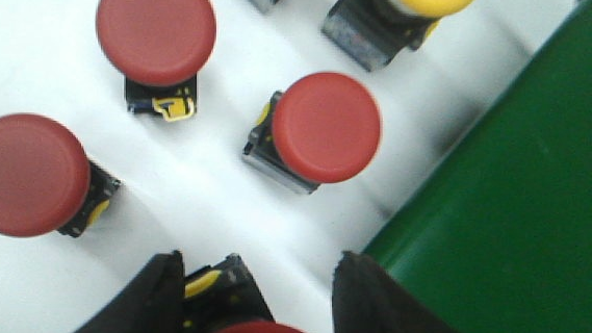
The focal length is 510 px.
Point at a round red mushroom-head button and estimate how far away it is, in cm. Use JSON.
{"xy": [24, 167], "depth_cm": 15.7}
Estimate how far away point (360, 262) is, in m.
0.117
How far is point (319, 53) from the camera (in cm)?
25.2
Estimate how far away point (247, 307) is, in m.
0.156
